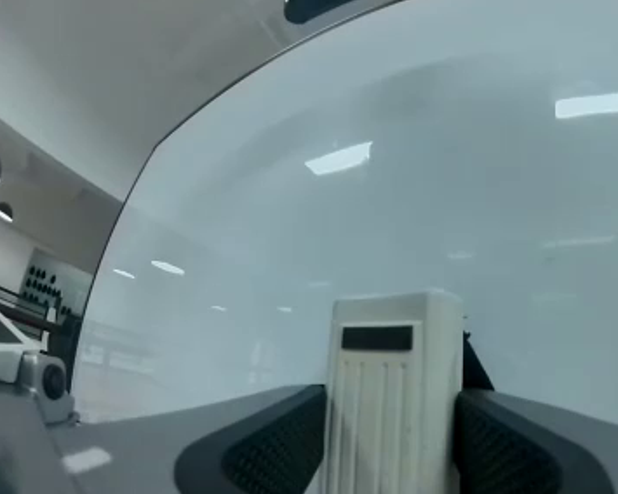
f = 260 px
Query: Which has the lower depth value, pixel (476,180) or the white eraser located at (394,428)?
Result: the white eraser located at (394,428)
